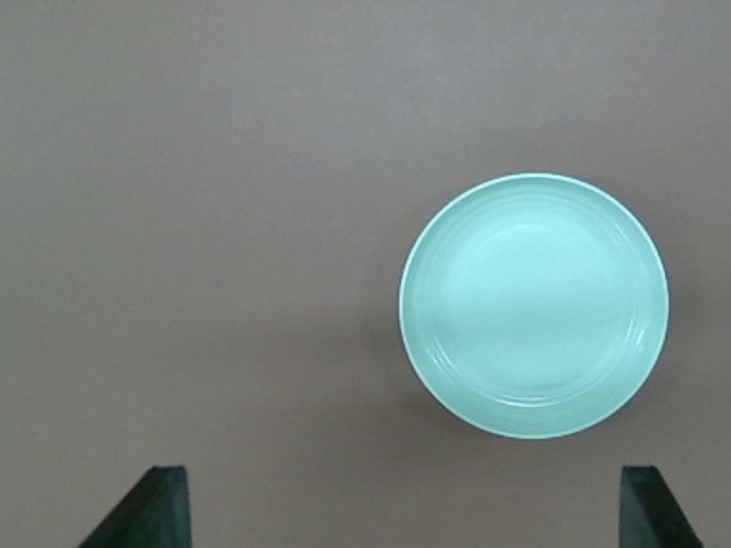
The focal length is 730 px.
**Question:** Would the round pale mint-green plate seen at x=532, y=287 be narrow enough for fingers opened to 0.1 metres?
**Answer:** No

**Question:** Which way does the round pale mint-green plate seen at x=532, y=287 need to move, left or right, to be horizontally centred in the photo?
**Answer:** Left

